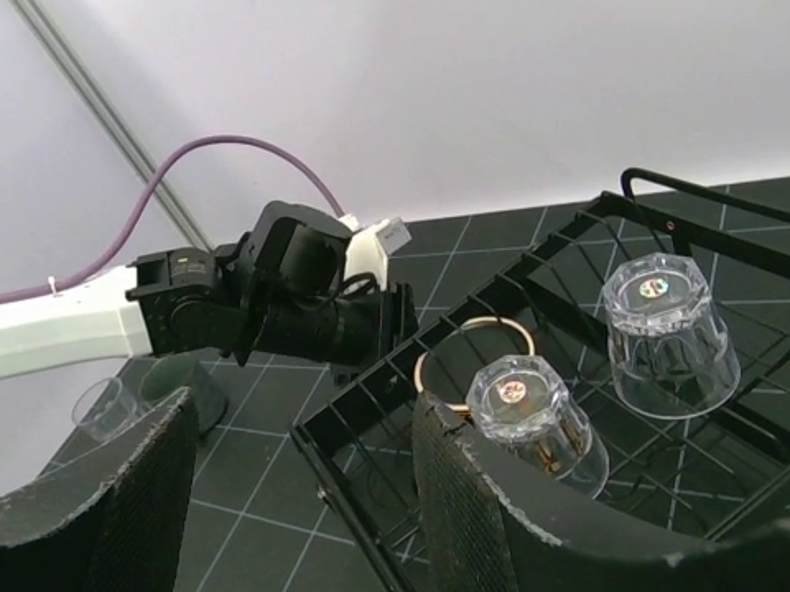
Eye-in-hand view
Seen from the camera, the cup near (677, 369) lies at a depth of 32.8 cm.
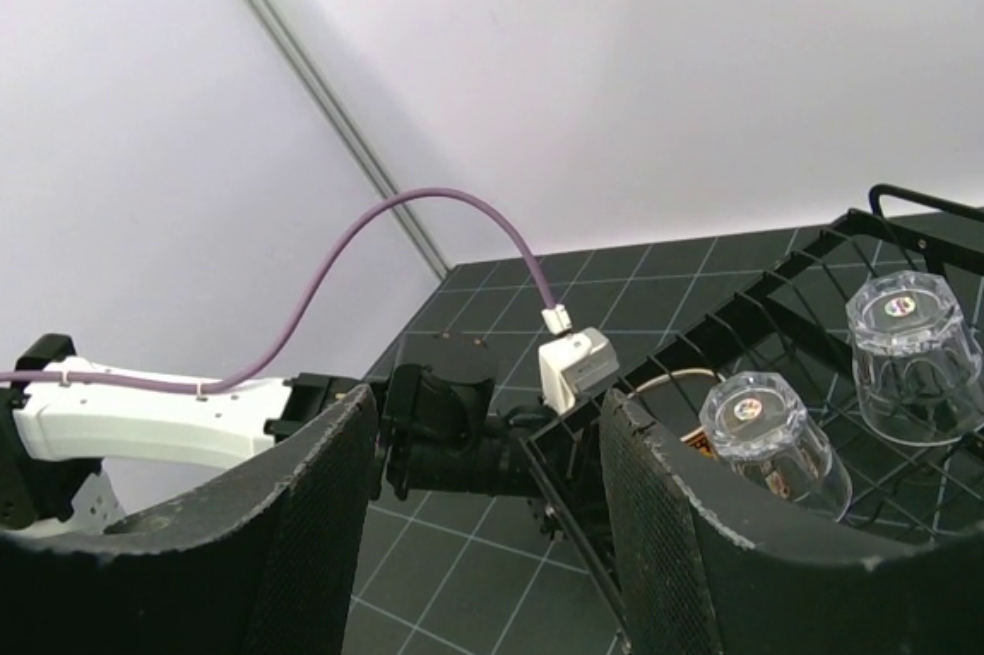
Seen from the camera, the cup near (928, 392) lies at a depth of 32.4 cm.
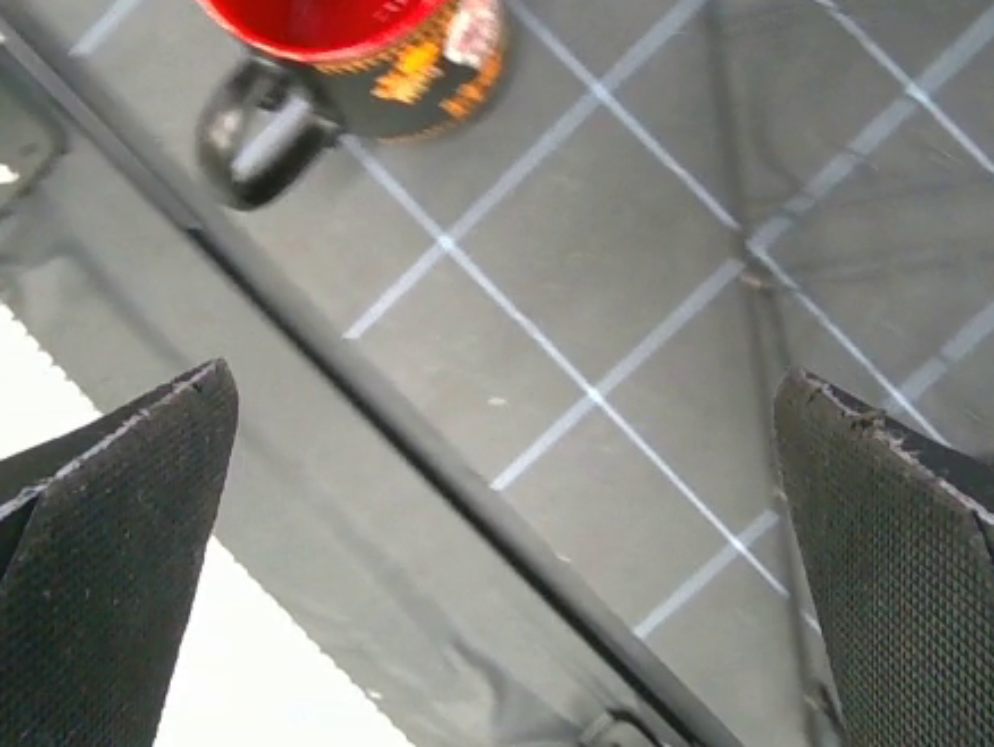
Seen from the camera, the cup lies at a depth of 39.3 cm.
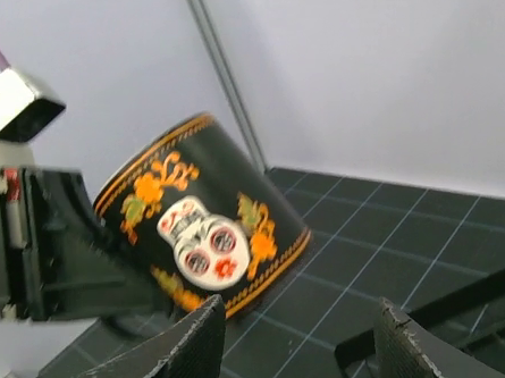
Seen from the camera, the mug lies at a depth of 26.4 cm.
